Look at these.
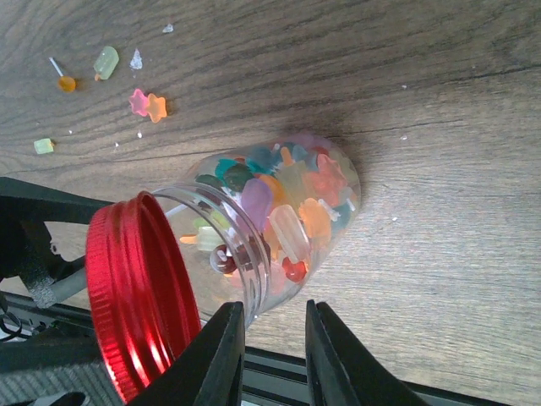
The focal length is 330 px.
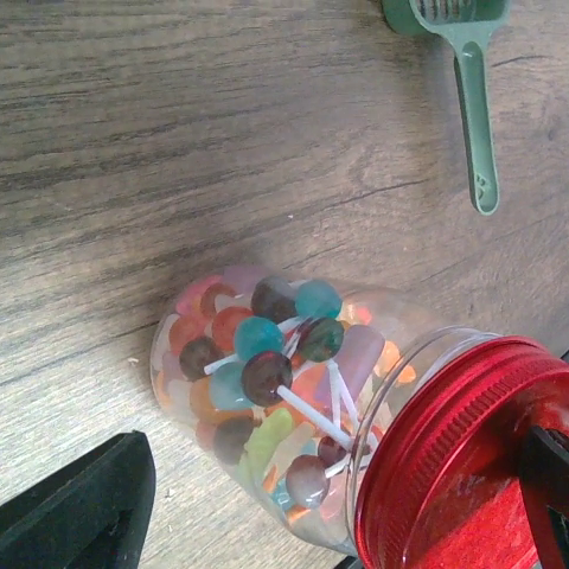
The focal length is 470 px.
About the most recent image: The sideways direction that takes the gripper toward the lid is right.
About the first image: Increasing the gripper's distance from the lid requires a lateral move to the right.
